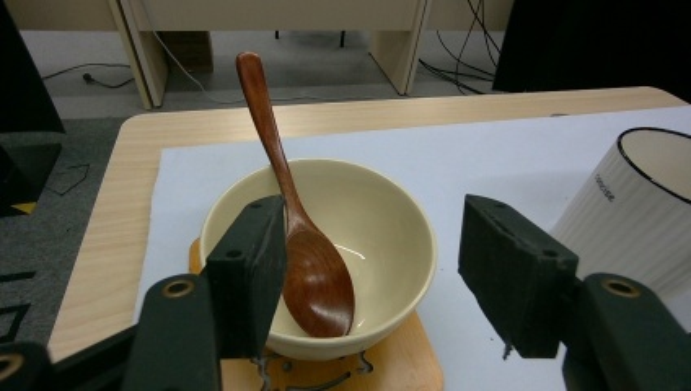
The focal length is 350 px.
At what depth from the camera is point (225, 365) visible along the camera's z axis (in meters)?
0.195

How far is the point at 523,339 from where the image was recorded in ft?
0.236

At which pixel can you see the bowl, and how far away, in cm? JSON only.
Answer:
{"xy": [383, 220], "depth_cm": 22.6}

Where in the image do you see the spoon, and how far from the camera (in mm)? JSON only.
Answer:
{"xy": [315, 272], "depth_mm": 198}

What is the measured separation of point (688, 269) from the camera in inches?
8.00

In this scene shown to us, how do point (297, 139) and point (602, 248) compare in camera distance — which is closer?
point (602, 248)

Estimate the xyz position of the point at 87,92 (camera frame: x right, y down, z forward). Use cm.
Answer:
(-117.8, -47.7, 160.9)

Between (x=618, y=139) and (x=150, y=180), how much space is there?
0.370m

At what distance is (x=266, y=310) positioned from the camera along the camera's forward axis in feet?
0.265

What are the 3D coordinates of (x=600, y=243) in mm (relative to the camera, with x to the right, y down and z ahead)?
(170, 32, 230)

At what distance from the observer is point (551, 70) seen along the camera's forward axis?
56.08 inches

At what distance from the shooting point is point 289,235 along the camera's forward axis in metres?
0.208

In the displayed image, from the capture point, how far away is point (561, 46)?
1.358 m

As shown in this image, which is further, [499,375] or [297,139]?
[297,139]

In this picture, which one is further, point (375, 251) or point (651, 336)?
point (375, 251)

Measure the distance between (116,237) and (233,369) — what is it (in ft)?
0.520

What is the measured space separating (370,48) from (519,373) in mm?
2195

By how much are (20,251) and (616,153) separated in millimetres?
1330

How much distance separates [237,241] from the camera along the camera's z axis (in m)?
0.077
